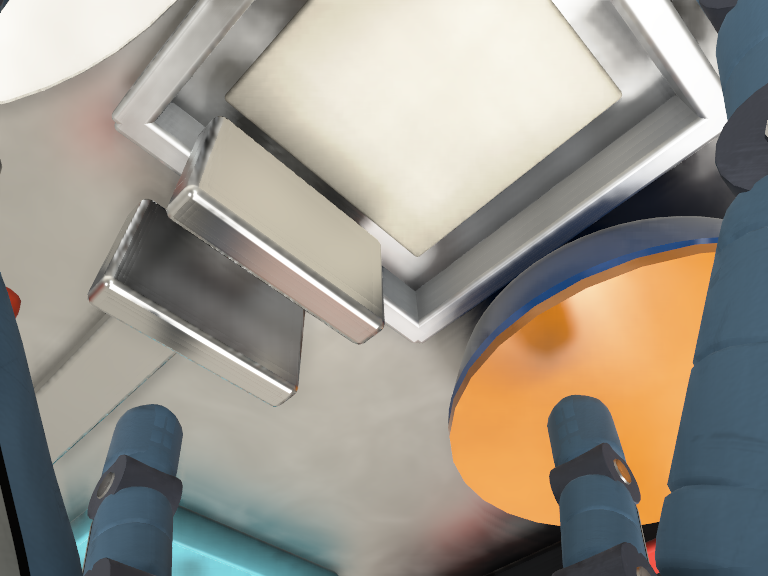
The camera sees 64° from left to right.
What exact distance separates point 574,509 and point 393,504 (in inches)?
8.71

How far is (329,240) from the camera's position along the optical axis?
18.8 cm

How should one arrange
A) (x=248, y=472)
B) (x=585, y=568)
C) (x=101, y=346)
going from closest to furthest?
(x=585, y=568), (x=101, y=346), (x=248, y=472)

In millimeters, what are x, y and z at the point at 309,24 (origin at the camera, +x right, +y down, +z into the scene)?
(-22, -76, 179)

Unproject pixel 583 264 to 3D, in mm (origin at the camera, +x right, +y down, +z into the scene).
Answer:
(61, -7, 188)

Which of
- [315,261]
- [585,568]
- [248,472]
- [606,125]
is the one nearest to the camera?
[585,568]

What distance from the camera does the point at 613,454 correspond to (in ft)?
0.519

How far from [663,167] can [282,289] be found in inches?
4.88

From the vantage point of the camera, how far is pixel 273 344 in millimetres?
205

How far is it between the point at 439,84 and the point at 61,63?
108 millimetres

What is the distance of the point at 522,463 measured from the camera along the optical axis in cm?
23.3

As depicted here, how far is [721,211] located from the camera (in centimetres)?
23.0

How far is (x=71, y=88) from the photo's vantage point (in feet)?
0.629

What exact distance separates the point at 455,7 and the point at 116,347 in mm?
178

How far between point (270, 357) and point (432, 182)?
81 millimetres

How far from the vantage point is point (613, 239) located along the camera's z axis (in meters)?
0.194

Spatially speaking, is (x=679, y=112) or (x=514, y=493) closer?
(x=679, y=112)

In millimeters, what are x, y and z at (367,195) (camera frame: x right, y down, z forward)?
(-6, -32, 216)

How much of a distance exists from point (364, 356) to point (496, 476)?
0.075m

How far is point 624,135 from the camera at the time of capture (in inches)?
8.10

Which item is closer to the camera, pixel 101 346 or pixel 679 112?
pixel 679 112

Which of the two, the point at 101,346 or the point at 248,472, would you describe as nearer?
the point at 101,346

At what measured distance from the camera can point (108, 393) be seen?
0.264m
